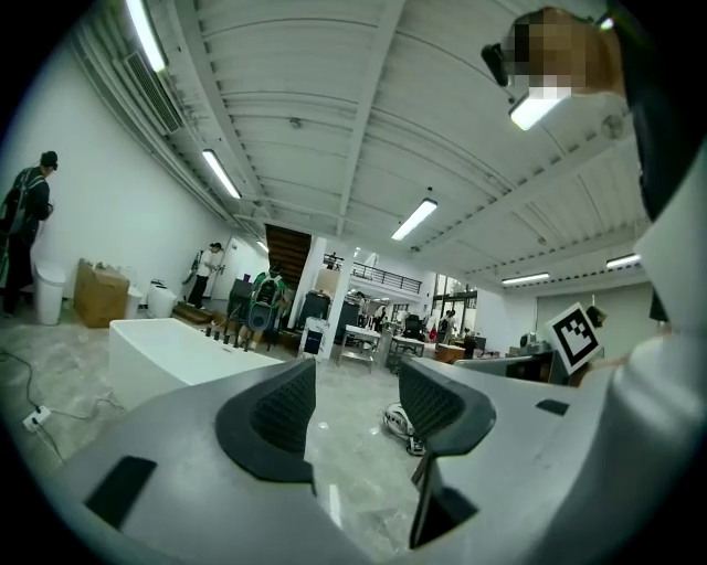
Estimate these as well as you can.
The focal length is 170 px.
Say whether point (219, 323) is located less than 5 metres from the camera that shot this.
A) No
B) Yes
B) Yes
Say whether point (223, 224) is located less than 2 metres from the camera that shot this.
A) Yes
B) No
B) No
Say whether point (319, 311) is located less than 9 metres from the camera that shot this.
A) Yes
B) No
A) Yes
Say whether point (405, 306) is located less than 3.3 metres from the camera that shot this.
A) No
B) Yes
A) No
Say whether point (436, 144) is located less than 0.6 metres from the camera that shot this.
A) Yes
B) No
B) No
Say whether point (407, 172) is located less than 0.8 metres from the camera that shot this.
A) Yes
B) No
B) No
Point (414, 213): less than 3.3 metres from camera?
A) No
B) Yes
B) Yes
